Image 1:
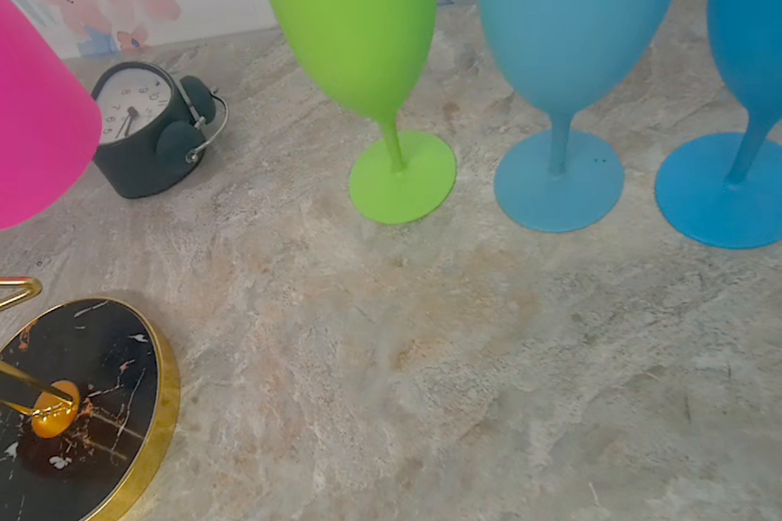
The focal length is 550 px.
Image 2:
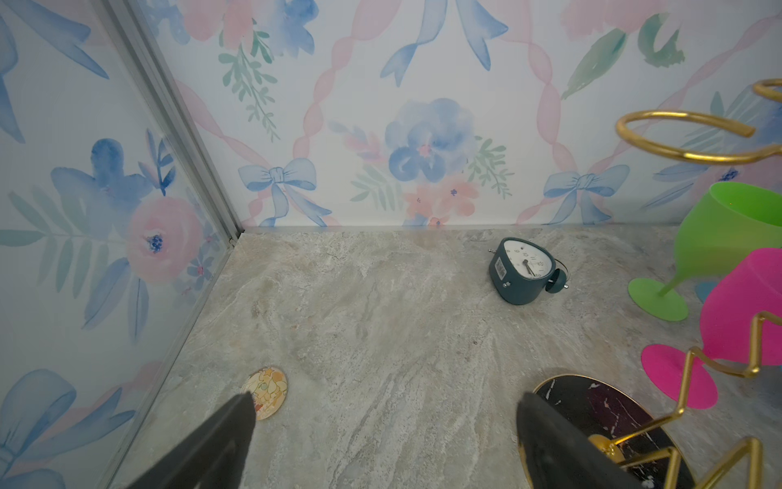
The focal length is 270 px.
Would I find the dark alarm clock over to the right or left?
Right.

